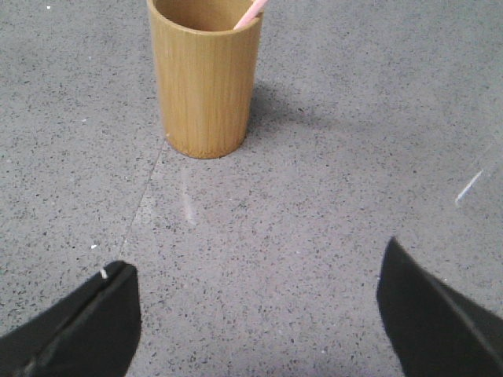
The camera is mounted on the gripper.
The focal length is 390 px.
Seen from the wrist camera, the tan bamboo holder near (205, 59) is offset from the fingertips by 34 mm to the left.
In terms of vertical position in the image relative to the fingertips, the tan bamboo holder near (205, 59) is further up.
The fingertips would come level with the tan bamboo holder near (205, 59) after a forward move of 179 mm.
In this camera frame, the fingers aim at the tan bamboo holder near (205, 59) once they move up.
